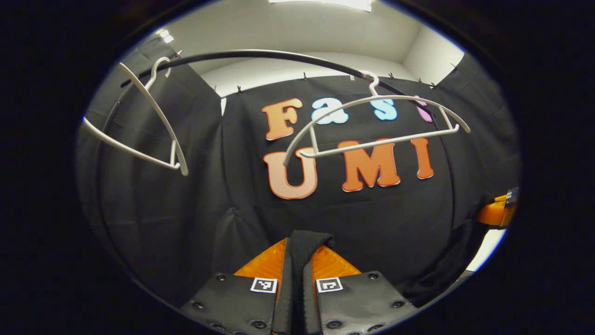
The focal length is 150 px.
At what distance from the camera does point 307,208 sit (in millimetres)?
839

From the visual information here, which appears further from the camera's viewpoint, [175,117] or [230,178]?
[230,178]

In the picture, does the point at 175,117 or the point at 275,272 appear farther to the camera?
the point at 175,117

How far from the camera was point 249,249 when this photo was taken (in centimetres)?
74.5

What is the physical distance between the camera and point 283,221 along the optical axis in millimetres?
856

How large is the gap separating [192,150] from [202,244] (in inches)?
20.77

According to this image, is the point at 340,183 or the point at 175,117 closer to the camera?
the point at 175,117

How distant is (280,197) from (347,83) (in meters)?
0.974

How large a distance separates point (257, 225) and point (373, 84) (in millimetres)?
925

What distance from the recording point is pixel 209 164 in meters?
0.732

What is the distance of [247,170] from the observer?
2.953 feet

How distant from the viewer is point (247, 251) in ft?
2.384

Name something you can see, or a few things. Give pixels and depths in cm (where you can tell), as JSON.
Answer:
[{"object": "bare white hanger", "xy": [376, 121]}, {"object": "black garment", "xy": [309, 239], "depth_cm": 11.8}, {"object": "black rail", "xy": [261, 55]}]

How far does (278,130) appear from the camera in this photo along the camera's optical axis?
2.908 feet

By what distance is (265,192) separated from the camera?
0.877 metres

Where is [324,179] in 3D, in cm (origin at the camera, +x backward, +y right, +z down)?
(-83.6, 15.7, 6.5)

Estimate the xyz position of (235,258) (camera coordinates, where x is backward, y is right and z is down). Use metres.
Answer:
(-0.637, -0.341, 0.563)

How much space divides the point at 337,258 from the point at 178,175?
0.685m
